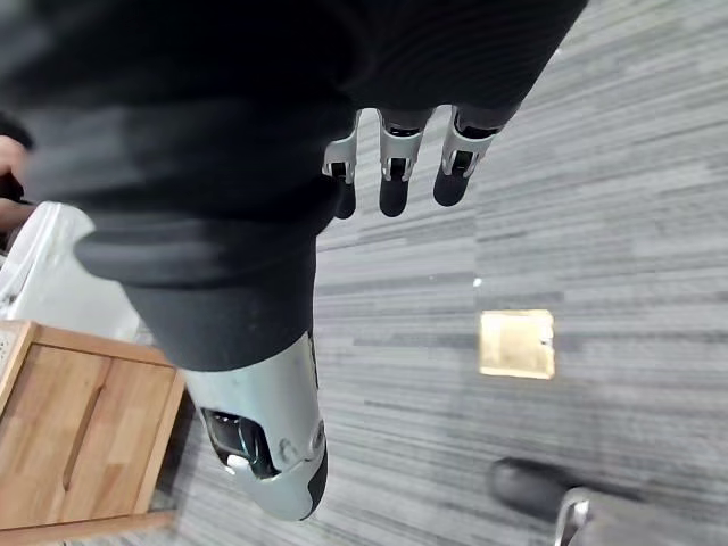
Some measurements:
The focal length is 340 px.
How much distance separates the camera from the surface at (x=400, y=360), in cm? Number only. 68.4
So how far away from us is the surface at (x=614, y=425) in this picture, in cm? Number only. 47.4
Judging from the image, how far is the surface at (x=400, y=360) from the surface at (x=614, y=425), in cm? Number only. 34.5
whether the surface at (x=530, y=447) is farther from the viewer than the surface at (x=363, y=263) Nope
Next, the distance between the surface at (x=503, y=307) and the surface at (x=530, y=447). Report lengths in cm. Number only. 22.5
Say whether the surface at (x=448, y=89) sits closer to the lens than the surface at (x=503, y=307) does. Yep
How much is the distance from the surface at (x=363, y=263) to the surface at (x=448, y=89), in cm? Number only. 75.4
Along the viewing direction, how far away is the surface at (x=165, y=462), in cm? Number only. 98.1
